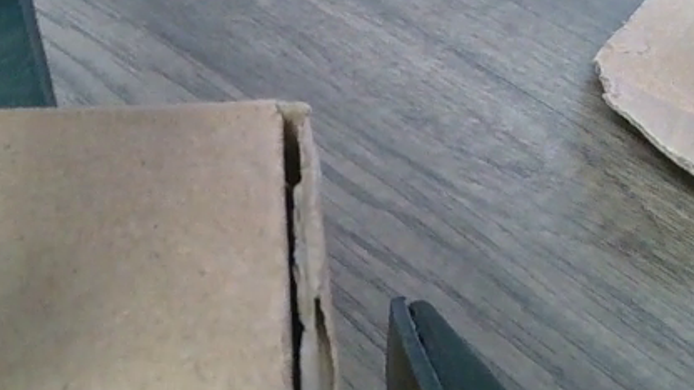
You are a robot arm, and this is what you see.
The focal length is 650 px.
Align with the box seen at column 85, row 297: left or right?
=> My answer: left.
